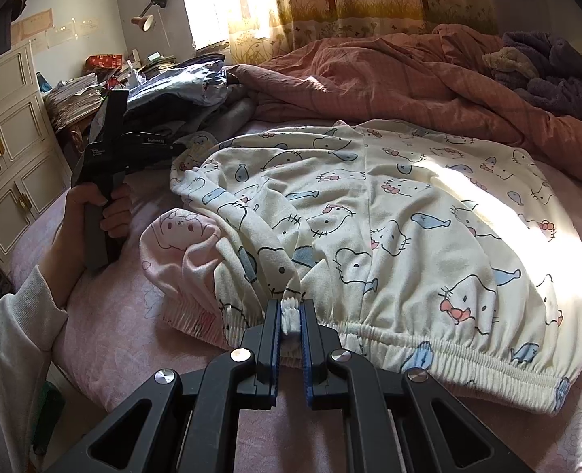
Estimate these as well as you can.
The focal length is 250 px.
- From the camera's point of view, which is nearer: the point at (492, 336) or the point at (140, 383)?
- the point at (492, 336)
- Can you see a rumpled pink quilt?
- yes
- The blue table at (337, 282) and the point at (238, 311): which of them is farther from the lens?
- not found
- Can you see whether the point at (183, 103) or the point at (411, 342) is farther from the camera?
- the point at (183, 103)
